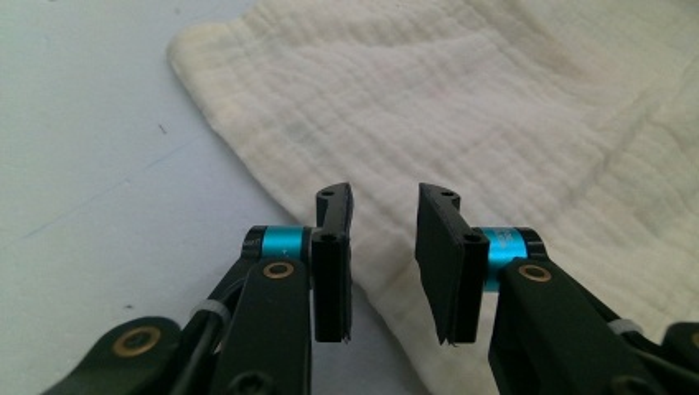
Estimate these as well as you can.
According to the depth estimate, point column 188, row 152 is 13.3 cm from the camera.
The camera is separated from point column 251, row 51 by 16.2 cm.
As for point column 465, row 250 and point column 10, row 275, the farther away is point column 10, row 275.
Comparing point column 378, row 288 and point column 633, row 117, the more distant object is point column 633, row 117.
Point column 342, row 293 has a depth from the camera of 7.2 cm.
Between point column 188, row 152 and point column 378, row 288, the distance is 8.8 cm.
